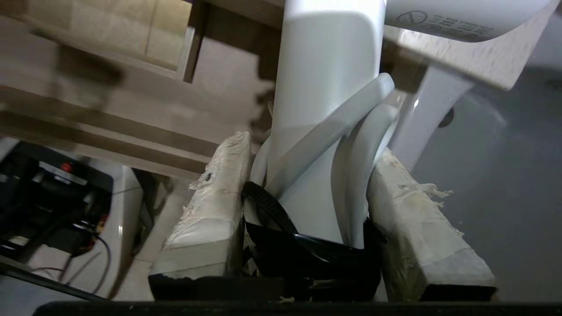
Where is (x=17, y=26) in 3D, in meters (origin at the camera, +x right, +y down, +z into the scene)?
(-0.620, -0.312, 0.661)

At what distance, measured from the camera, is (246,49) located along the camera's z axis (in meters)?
0.754

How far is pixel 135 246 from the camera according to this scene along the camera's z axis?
1.001 metres

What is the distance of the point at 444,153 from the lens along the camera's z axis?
3.066ft

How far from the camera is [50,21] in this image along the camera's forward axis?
2.258 feet

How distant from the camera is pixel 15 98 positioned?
70.7 cm

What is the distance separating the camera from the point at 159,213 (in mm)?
1045

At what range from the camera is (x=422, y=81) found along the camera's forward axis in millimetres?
506

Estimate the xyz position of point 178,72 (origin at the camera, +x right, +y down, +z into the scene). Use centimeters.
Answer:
(-23.3, -19.8, 64.1)

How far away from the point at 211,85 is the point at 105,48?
27.5 cm

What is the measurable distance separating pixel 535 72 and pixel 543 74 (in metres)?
0.020

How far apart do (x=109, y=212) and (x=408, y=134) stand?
0.886m

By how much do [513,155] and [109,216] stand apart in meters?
1.338

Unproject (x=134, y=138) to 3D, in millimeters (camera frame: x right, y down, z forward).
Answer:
(-397, -54, 760)

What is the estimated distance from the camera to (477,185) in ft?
3.210

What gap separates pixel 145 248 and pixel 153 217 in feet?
0.400

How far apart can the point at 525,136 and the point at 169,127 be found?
1098mm

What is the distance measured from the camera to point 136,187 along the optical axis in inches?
35.50
